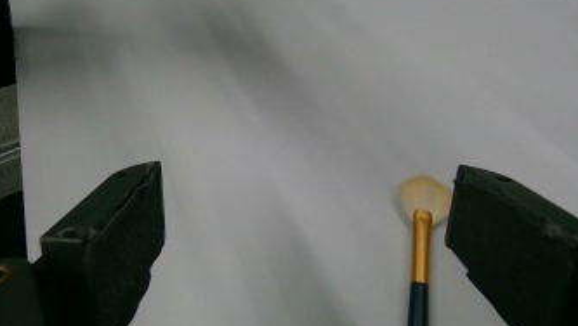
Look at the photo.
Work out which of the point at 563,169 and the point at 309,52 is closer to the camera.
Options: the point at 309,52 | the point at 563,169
the point at 563,169
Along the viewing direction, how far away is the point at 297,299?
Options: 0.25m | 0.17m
0.17m
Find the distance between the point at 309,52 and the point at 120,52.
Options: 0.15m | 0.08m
0.15m
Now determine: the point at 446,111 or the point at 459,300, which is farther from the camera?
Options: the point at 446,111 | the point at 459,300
the point at 446,111
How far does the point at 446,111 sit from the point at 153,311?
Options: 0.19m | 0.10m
0.19m
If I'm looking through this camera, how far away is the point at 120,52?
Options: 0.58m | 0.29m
0.29m
